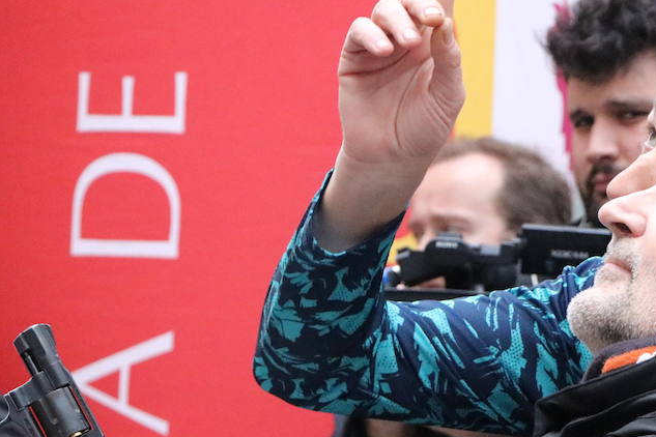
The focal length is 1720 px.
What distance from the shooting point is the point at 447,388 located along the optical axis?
99.9 inches

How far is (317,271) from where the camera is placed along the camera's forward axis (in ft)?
7.81

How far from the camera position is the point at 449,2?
95.1 inches

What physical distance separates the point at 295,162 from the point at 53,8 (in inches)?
28.5

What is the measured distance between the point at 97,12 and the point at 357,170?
217 cm

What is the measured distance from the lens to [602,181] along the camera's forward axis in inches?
145

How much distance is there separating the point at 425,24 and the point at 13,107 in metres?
2.37

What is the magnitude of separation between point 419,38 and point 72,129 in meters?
2.25

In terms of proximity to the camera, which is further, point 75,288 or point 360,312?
point 75,288

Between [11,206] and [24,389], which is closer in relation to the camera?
[24,389]

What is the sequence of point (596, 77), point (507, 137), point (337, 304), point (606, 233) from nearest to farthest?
point (337, 304) → point (606, 233) → point (596, 77) → point (507, 137)

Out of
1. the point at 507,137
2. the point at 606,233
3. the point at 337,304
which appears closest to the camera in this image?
the point at 337,304

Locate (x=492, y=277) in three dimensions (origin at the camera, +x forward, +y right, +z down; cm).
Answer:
(327, 31, 11)

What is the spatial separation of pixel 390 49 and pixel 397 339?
512 millimetres

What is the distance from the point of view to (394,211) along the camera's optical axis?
2.39 m

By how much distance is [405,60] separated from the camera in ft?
7.63

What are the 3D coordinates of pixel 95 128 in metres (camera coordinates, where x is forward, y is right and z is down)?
(4.33, -0.57, -0.22)

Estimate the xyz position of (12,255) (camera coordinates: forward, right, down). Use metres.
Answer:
(4.39, -0.79, 0.09)

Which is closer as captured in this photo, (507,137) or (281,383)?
(281,383)

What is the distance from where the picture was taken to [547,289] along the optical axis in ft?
8.74

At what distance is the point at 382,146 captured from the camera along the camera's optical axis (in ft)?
7.60

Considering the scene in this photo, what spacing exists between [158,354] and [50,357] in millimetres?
2155

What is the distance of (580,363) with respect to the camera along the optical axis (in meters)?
2.57
